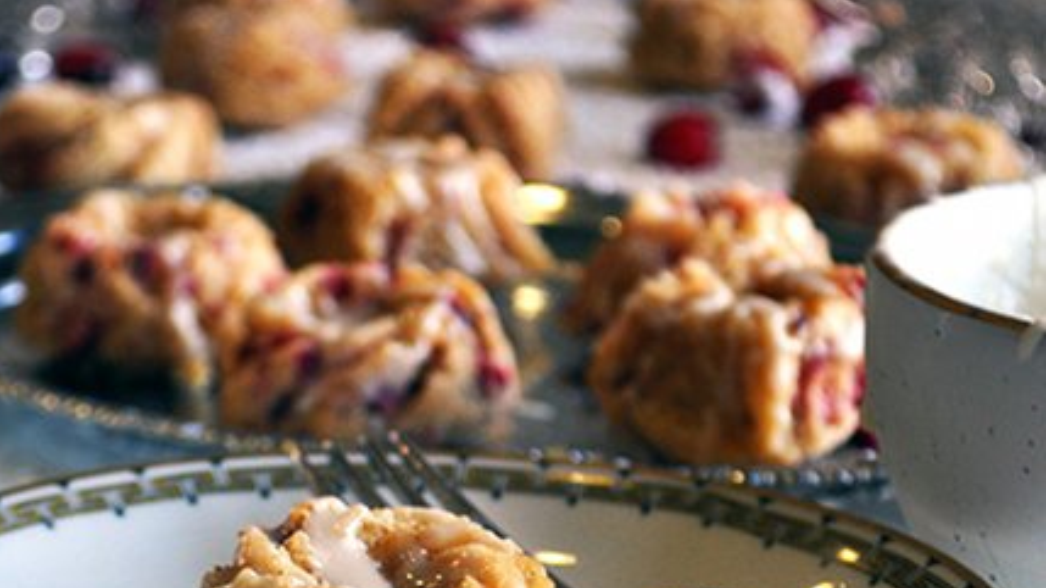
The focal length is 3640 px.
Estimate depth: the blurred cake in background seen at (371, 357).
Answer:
I'd estimate 59.2 cm.
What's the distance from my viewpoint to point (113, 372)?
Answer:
That's 64.0 cm.
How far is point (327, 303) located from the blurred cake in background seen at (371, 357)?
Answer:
That's roughly 2.6 cm.
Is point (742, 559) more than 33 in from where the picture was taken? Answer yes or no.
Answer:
No.
